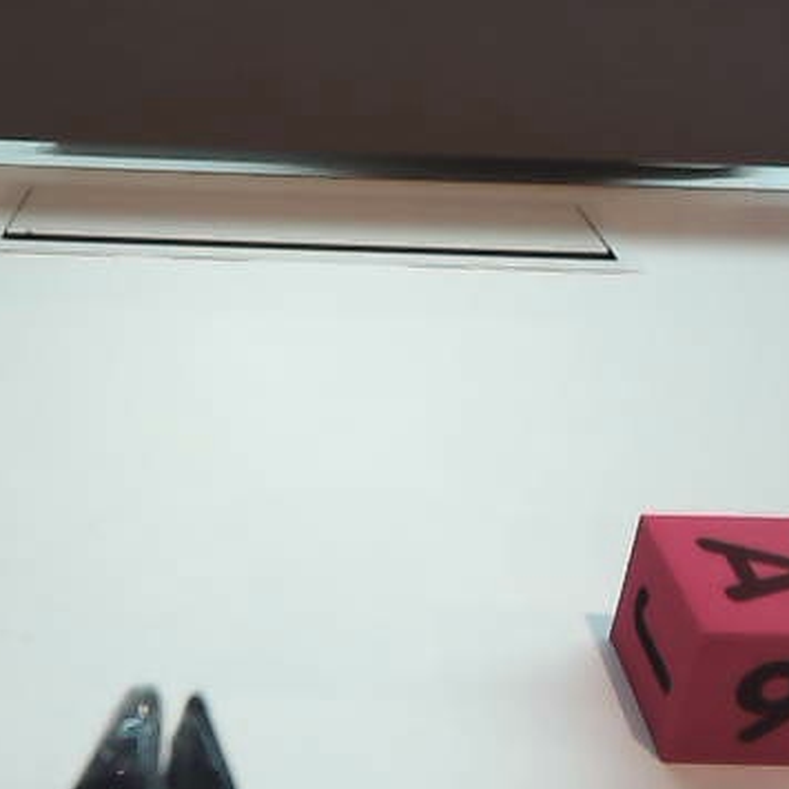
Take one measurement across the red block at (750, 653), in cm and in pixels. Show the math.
Physical size ≈ 7.0 cm
Opposite edges: (748, 763), (753, 517)
Apparent size = √((753 − 748)² + (763 − 517)²) = 246 px
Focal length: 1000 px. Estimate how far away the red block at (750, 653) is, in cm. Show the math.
Distance from the camera = focal length × physical size ÷ apparent size = 1000 × 7.0 ÷ 246 = 28.5 cm
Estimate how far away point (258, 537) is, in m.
0.37
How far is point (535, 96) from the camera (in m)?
0.69
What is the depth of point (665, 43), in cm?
67.3
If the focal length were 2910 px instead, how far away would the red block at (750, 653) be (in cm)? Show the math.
Distance from the camera = focal length × physical size ÷ apparent size = 2910 × 7.0 ÷ 246 = 82.8 cm
